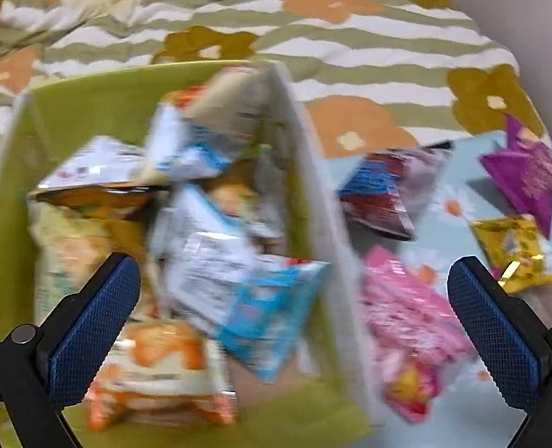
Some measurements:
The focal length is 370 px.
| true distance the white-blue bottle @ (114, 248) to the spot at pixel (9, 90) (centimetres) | Not in frame |
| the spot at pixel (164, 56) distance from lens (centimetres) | 71.5 |
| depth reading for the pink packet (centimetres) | 26.0 |
